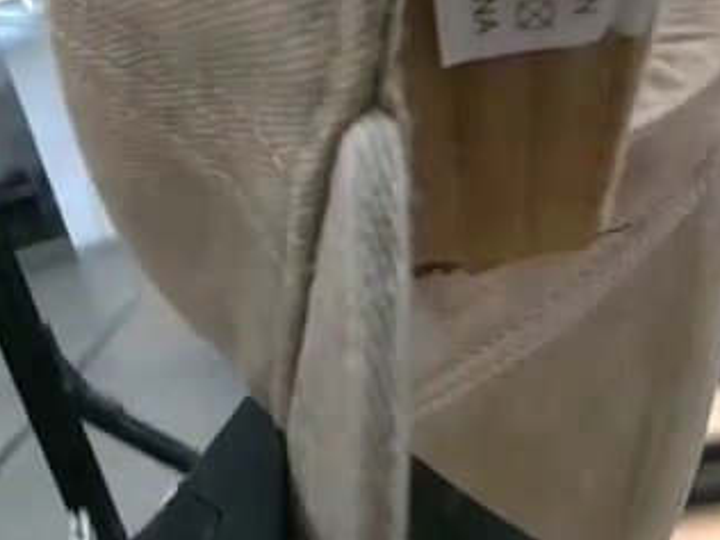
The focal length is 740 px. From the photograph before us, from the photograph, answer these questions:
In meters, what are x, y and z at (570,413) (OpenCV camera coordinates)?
(0.042, 0.030, 0.161)

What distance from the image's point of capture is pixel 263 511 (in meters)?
0.07

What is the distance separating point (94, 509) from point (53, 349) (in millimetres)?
163

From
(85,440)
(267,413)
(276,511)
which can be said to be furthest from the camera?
(85,440)

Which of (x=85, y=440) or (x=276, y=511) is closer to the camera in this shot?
(x=276, y=511)

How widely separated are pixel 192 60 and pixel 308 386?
41mm

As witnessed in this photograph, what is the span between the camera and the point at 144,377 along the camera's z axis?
3.54 meters

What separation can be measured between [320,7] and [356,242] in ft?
0.08

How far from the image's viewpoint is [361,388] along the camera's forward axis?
7.0 centimetres

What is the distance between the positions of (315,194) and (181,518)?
3.4 centimetres

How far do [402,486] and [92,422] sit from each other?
63.1 cm

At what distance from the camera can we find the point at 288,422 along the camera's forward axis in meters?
0.08

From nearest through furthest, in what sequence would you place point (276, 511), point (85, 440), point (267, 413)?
point (276, 511), point (267, 413), point (85, 440)

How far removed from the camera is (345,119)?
74 millimetres

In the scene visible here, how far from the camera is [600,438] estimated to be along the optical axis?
0.17 metres

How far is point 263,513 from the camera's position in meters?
0.07

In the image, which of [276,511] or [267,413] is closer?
[276,511]

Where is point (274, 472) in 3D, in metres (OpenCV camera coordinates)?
(-0.009, 0.022, 0.077)

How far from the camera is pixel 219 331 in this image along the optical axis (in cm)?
9.9

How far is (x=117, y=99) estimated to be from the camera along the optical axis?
3.75 inches

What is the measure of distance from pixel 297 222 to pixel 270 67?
0.68 inches

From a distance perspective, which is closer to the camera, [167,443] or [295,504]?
[295,504]

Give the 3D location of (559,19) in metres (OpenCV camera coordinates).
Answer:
(0.024, -0.032, 0.101)
